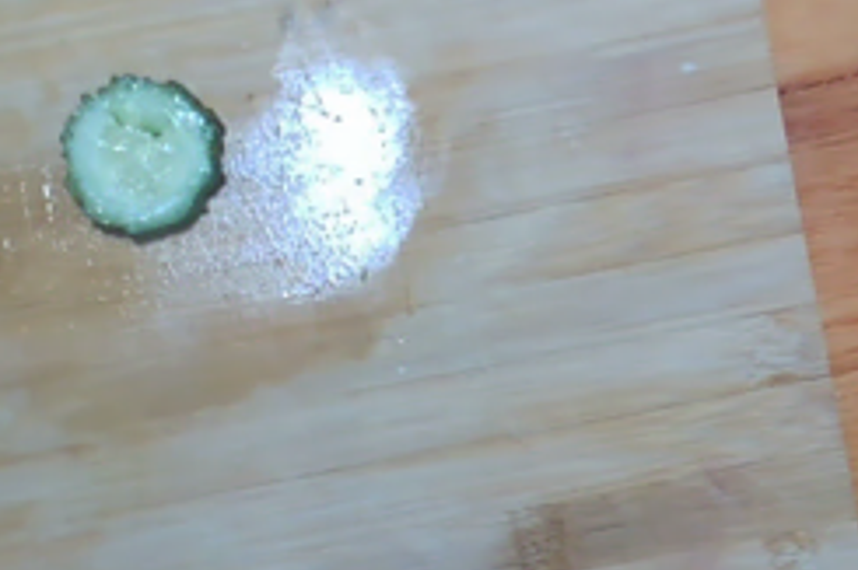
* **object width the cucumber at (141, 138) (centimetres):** 3.9
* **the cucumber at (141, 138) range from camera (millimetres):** 394
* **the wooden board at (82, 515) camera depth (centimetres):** 41.1
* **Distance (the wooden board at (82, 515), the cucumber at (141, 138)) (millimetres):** 98
